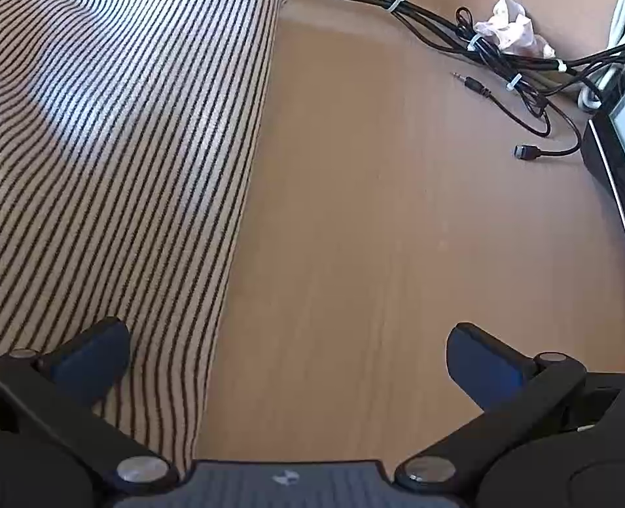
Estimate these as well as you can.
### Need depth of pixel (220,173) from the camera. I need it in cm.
18.9 centimetres

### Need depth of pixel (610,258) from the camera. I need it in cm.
28.9 centimetres

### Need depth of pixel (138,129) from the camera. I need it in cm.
18.3 centimetres

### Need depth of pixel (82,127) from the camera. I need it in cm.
17.4 centimetres

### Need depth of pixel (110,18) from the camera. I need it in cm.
21.5 centimetres

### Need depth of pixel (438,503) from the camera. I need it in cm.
5.4 centimetres

